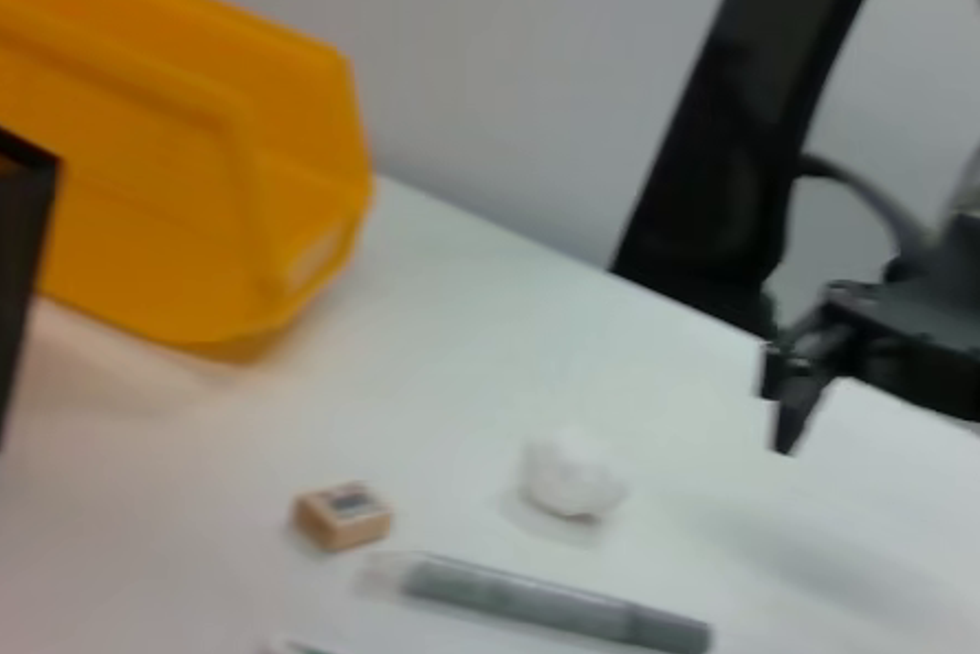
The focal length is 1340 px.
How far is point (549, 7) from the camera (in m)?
0.866
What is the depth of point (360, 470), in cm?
52.8
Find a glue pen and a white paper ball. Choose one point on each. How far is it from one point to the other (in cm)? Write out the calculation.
Glue pen: at (547, 604), depth ≈ 46.8 cm
White paper ball: at (569, 470), depth ≈ 53.8 cm
Difference in the image plane ≈ 4.1 cm
Depth difference = 53.8 − 46.8 = 7.0 cm
Total distance = √(difference in the image plane² + depth difference²) = √(4.1² + 7.0²) = 8.1 cm
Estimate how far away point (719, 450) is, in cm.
66.8
